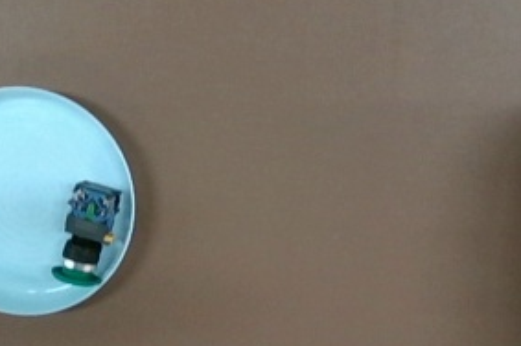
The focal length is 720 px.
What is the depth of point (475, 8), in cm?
53.7
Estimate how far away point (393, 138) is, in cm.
55.3
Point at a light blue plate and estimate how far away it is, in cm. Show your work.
Position in the image: (2, 159)
Opposite edges: (23, 89), (23, 313)
Size in pixels = 313 - 89 = 224 px
Real size: about 18.2 cm
Depth = focal length * real size / size in pixels = 720 * 18.2 / 224 = 58.5 cm
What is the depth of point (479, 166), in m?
0.549
